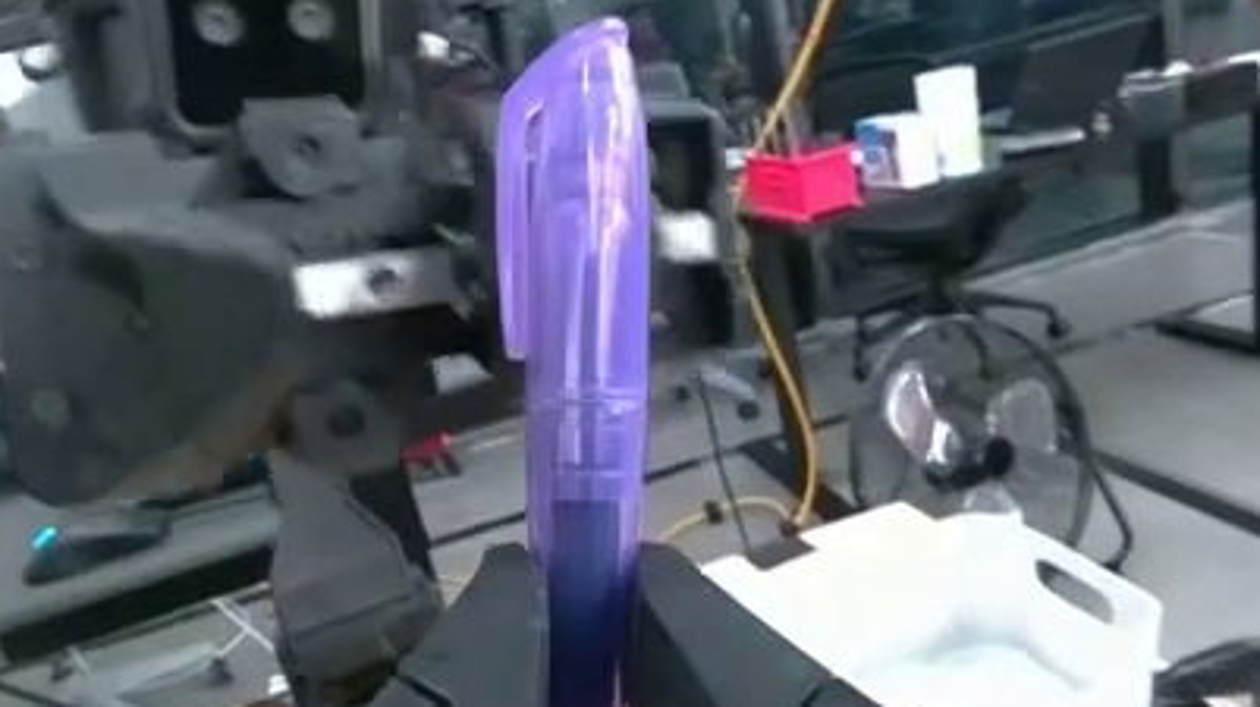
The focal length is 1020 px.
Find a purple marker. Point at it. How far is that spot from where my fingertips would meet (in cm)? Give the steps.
Where the fingertips would meet: pixel (596, 585), depth ≈ 10.9 cm
Purple marker: pixel (570, 318), depth ≈ 9.3 cm
Ahead = object depth - fingertip depth = 9.3 - 10.9 = -1.6 cm
Right of the fingertips ≈ -0.4 cm
Down from the fingertips ≈ -2.7 cm
Straight-line distance = sqrt(ahead^2 + right^2 + down^2) = sqrt((-1.6)^2 + (-0.4)^2 + (-2.7)^2) = 3.2 cm
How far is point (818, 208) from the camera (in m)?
2.18
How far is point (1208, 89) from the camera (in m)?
2.35
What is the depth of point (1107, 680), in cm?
46.0
